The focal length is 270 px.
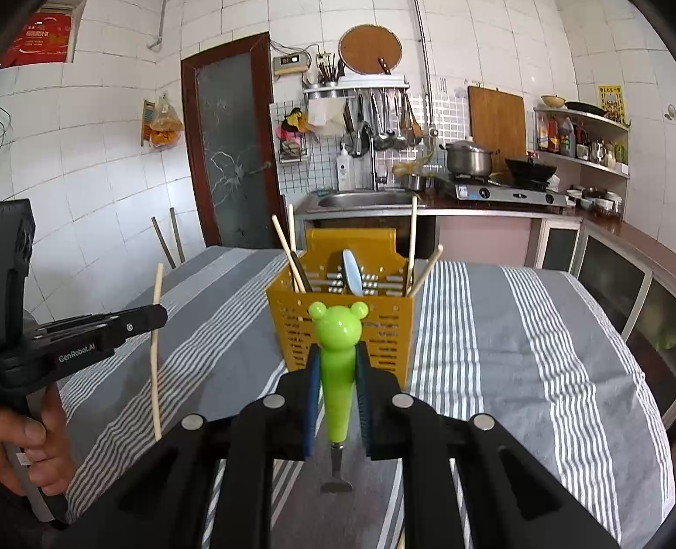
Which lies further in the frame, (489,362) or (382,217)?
(382,217)

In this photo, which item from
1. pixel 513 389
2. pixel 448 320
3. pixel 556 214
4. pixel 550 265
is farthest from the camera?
pixel 550 265

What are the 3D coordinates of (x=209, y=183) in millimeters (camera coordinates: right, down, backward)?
(-881, -631, -1628)

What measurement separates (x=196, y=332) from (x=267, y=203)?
1392mm

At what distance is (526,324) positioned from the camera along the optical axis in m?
0.358

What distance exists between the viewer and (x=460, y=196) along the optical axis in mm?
1070

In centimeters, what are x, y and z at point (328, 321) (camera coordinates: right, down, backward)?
(-0.4, 1.9, -10.6)

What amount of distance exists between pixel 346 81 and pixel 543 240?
4.453 ft

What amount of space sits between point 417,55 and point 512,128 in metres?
0.761

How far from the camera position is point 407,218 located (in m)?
1.159

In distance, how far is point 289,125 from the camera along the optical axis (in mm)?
1253

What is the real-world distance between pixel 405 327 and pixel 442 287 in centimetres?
26.8

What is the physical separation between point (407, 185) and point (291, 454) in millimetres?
1571

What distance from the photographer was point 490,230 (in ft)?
3.641

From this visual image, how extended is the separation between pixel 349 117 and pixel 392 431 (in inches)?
62.31

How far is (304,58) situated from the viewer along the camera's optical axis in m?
1.190

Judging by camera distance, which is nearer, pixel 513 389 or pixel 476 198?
pixel 513 389

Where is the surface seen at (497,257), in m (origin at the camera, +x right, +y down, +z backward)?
(0.803, -0.090, -1.180)

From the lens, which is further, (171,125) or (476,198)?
(171,125)

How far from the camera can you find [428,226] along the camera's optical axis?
1.139 meters

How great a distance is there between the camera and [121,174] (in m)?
1.133

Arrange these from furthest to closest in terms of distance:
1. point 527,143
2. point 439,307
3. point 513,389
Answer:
point 527,143, point 439,307, point 513,389

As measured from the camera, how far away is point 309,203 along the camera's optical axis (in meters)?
1.273
